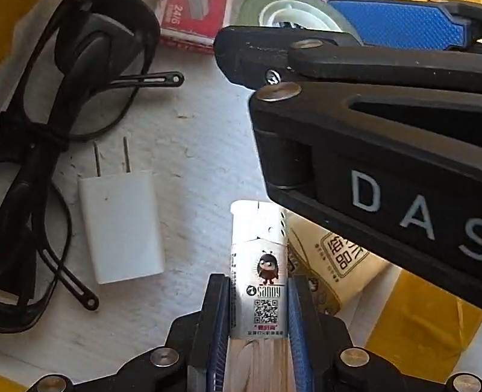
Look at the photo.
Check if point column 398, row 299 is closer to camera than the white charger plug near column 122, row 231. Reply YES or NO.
NO
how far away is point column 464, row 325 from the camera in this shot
The camera is 13.9 centimeters from point column 464, row 325.
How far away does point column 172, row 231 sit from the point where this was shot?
16.5 centimeters, roughly.
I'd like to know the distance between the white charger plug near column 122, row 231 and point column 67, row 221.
3.0 centimeters or so.
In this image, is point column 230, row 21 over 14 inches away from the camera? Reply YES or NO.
NO
